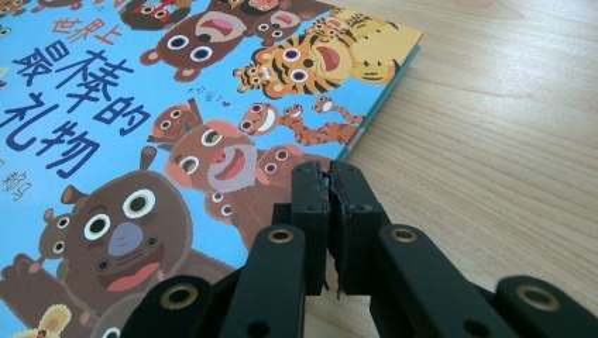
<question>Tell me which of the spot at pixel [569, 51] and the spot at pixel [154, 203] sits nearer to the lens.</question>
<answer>The spot at pixel [154, 203]</answer>
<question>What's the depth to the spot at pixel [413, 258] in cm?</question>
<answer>6.1 centimeters</answer>
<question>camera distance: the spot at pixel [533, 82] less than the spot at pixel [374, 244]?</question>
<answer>No</answer>
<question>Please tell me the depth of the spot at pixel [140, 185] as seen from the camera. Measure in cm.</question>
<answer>11.6 centimeters</answer>
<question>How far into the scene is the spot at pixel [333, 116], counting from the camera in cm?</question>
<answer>12.5 centimeters</answer>
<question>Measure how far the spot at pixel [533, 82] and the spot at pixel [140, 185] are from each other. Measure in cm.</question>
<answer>19.1 centimeters</answer>
